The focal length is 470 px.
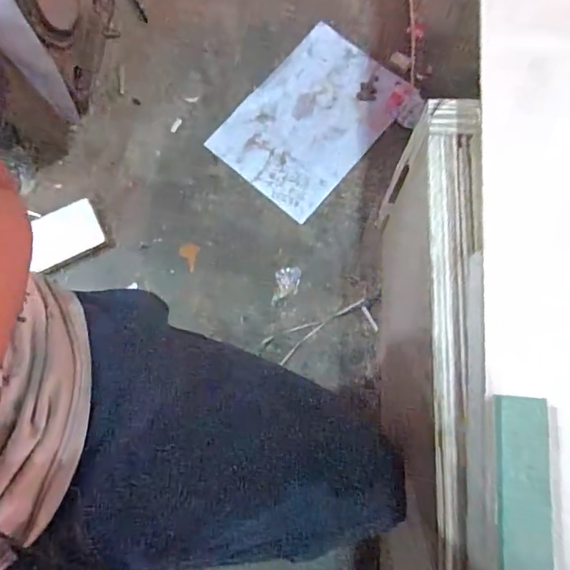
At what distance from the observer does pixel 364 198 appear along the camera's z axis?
0.721 metres

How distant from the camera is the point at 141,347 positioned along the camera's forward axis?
1.542 feet

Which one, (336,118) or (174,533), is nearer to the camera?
(174,533)

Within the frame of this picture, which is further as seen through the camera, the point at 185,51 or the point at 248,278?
the point at 185,51

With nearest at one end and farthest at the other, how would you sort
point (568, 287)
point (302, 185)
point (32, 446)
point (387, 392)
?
point (32, 446)
point (568, 287)
point (387, 392)
point (302, 185)

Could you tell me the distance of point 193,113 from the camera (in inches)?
30.20

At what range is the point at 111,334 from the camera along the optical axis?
0.458m

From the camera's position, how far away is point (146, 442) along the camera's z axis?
0.452 meters

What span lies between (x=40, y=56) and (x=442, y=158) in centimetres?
55.0

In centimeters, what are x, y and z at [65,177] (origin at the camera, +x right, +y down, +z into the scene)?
(-34.8, -17.1, 74.2)

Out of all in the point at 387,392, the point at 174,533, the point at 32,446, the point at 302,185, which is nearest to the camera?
the point at 32,446

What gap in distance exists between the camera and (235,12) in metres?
0.809

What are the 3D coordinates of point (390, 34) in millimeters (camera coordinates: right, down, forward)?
(175, -416, 776)

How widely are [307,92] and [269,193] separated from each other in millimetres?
183

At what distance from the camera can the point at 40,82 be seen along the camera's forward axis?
0.656m

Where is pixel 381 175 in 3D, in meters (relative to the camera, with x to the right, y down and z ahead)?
(0.148, -0.168, 0.719)

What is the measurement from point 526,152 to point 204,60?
0.553 m

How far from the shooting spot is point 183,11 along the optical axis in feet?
2.649

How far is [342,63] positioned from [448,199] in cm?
45.8

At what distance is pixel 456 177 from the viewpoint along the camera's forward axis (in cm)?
42.4

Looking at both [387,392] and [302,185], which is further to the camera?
[302,185]

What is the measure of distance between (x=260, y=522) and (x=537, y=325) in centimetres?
37.6

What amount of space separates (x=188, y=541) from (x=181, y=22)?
2.581 feet
